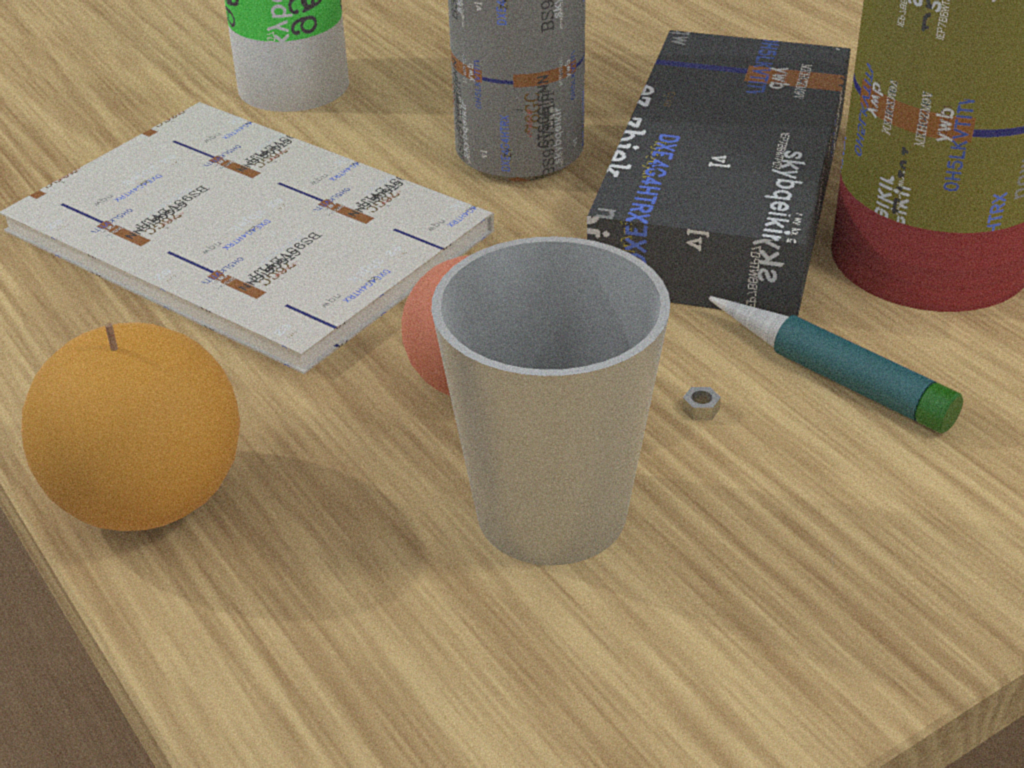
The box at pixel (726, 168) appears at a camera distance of 65.7 centimeters.
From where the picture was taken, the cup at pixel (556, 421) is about 47.3 centimeters away.
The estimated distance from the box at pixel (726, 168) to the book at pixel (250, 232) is 21.5 centimeters.
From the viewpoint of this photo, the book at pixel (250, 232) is 67.9 centimeters away.
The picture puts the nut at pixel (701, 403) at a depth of 59.3 centimeters.
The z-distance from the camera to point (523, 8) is 66.7 centimeters.
